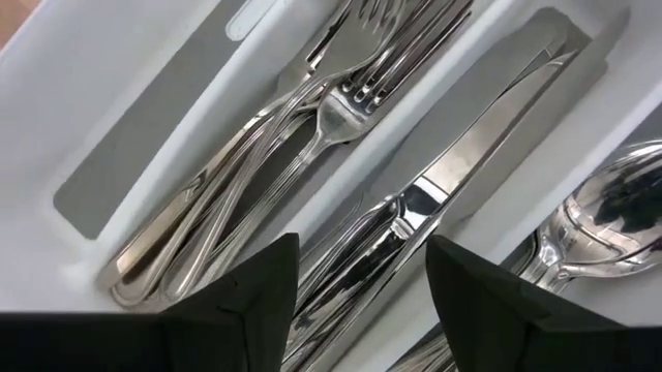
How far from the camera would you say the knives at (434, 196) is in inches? approx. 5.6 inches
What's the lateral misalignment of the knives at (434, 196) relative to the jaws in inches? 1.3 inches right
